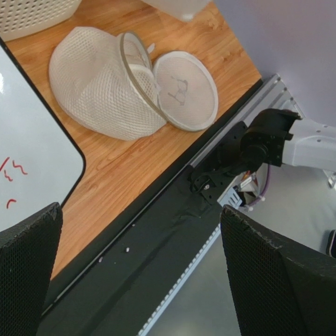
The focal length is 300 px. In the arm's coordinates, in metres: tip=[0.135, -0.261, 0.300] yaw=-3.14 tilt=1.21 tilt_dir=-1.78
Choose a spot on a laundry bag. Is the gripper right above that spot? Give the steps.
Laundry bag: at (98, 84)
Where the gripper would land: (34, 238)
Error right in the image ~ 0.046 m
Error up in the image ~ 0.196 m
Image right, in the arm's axes = (cos(yaw), sin(yaw)) = (cos(-3.14), sin(-3.14)) = (-1.000, -0.002)
Image up, in the arm's axes = (-sin(yaw), cos(yaw)) = (0.002, -1.000)
Move = error right * image right + error up * image up = 0.046 * (-1.000, -0.002) + 0.196 * (0.002, -1.000) = (-0.046, -0.196) m
Target = tip + move = (0.135, -0.261) + (-0.046, -0.196) = (0.089, -0.457) m
Distance to move = sqrt((-0.046)**2 + (-0.196)**2) = 0.201 m
Lined up (within 0.02 m)? 0.201 >= 0.02, so no
